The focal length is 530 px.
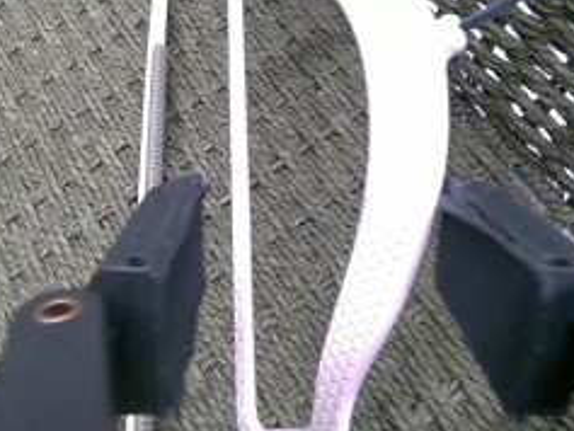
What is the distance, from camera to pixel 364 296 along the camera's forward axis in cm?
9.4

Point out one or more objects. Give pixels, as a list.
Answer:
- white hanger [395,165]

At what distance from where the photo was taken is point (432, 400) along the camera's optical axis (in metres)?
0.176

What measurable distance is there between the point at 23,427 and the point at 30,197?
0.181m

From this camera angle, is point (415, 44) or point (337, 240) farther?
point (337, 240)

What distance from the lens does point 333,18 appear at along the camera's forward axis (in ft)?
0.755

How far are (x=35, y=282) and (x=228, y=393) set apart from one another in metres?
0.086

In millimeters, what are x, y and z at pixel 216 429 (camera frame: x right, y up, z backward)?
(-24, -71, -178)

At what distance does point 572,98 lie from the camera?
16.1cm

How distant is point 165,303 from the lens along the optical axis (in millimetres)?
75

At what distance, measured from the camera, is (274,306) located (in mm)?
190

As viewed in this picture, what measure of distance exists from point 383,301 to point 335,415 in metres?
0.027

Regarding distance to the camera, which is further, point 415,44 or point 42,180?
point 42,180

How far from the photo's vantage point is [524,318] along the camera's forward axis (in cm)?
7.5

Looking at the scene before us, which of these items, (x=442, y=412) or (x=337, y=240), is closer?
(x=442, y=412)

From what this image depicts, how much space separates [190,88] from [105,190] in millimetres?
57

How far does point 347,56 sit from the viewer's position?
0.732 feet

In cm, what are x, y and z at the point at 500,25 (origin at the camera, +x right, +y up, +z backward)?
(6.7, 6.1, -16.6)
